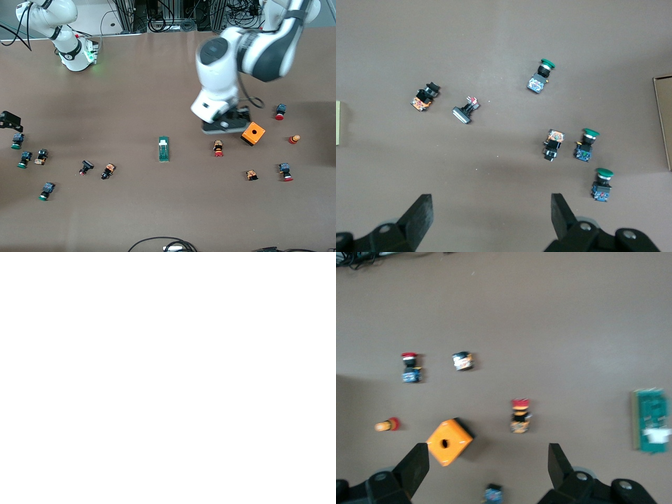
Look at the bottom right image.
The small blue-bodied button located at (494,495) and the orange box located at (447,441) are 0.163 metres apart.
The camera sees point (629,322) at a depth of 0.424 metres.
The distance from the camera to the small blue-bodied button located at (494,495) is 0.463 metres.
